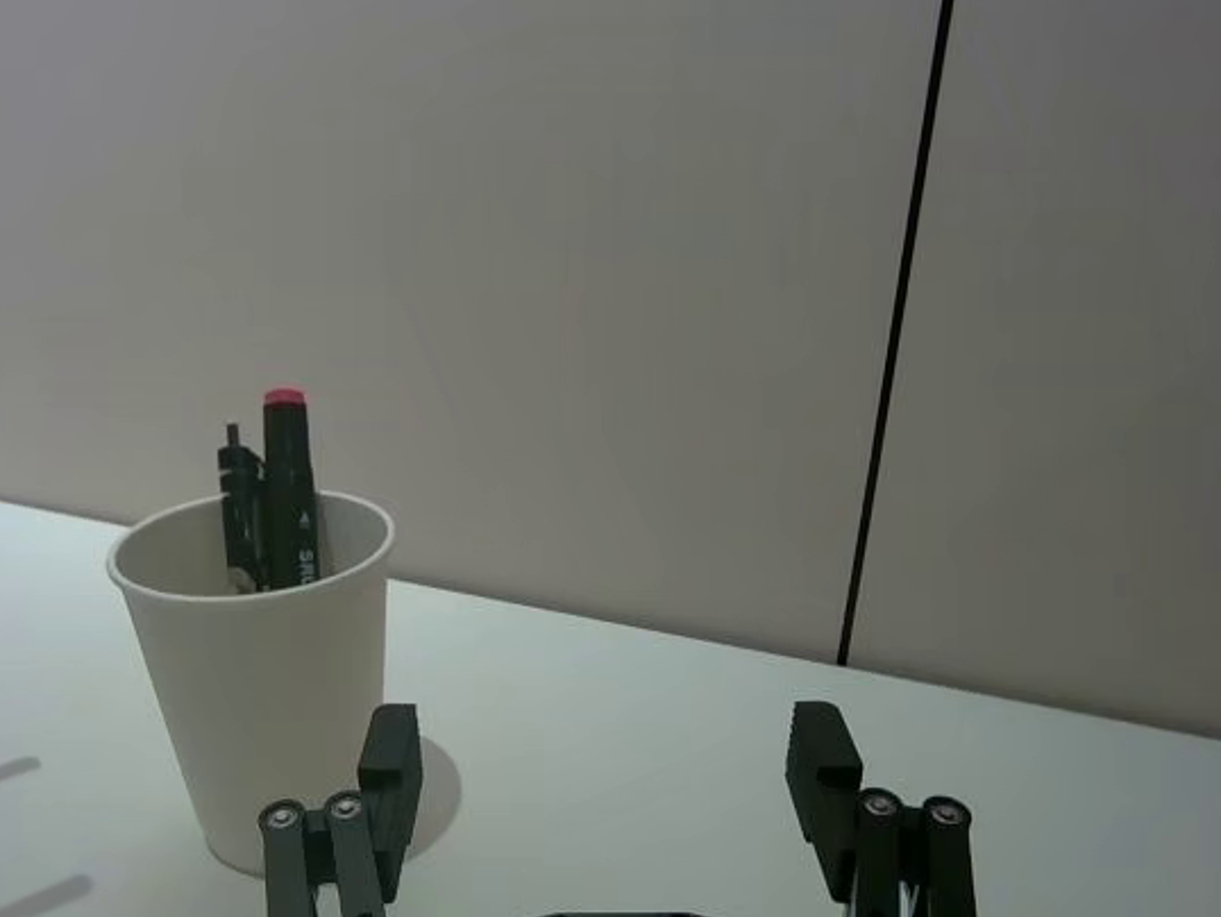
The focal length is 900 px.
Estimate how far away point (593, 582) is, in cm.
47.8
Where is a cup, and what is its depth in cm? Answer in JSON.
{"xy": [264, 677], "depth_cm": 26.1}
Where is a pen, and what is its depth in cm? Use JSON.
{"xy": [289, 511], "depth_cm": 31.2}
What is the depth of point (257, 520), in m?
0.313
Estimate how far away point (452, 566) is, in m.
0.507
